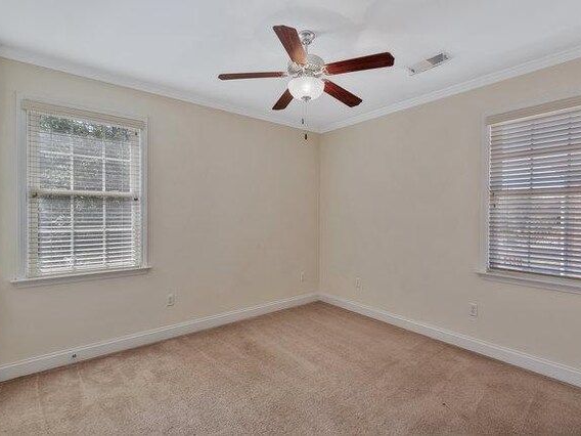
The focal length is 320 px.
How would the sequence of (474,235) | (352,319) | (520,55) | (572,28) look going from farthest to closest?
(352,319), (474,235), (520,55), (572,28)

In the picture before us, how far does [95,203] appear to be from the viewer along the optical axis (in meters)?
3.00

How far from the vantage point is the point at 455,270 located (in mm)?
3265

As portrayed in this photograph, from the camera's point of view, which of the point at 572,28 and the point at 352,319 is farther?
the point at 352,319

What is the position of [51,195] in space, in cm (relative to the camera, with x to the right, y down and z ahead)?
(-202, -19, 278)

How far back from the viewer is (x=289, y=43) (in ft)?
5.82

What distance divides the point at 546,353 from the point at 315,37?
3135 millimetres

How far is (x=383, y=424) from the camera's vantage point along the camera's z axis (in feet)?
6.83

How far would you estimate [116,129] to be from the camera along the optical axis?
312 cm

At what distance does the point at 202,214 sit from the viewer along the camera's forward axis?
3672 mm

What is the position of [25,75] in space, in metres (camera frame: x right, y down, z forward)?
(-2.15, -1.16, 2.68)

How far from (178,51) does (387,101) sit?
228cm

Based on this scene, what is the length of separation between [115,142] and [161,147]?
0.42m

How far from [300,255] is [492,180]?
2.56 metres

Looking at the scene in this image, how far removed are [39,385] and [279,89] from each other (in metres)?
3.30

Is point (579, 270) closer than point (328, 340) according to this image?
Yes

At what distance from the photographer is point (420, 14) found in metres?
2.10

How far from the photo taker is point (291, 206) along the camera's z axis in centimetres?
450

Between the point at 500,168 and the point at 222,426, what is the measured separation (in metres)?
3.08

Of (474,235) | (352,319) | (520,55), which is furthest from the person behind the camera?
(352,319)

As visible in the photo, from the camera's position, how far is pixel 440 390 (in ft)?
8.03

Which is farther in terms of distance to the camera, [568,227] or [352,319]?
[352,319]

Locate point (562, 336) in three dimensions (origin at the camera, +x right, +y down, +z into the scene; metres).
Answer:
(2.20, 0.96, 2.59)
